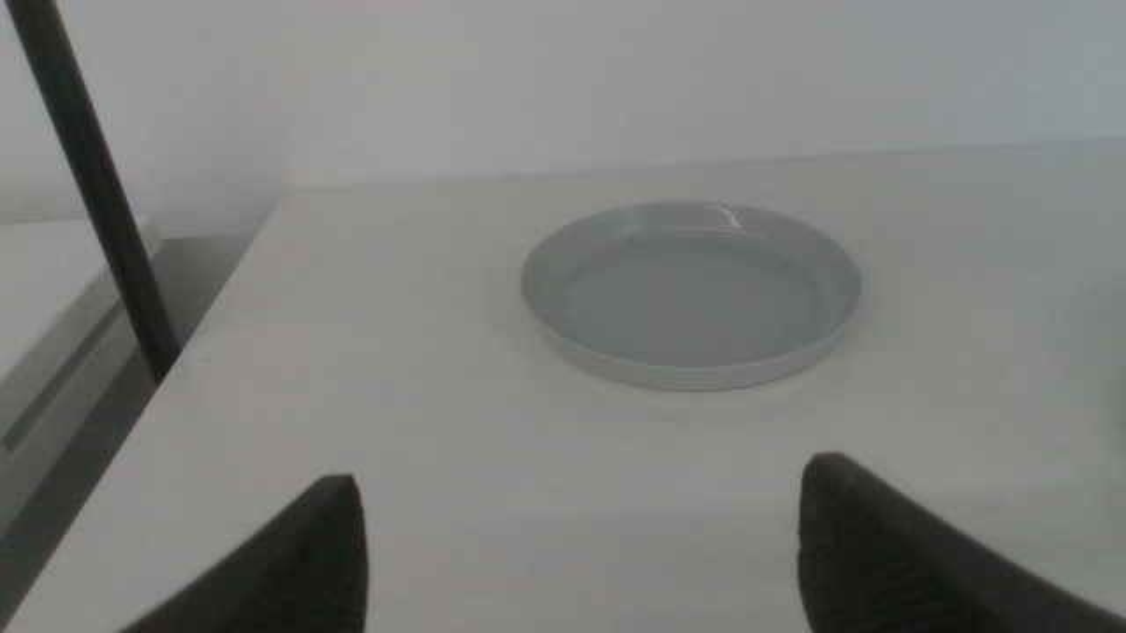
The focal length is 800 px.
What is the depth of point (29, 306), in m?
0.490
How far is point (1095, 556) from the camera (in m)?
0.289
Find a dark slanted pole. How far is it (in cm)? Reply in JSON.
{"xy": [88, 176], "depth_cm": 38.8}
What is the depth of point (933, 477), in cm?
33.0
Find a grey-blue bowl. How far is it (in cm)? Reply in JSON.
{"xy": [692, 291], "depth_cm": 46.6}
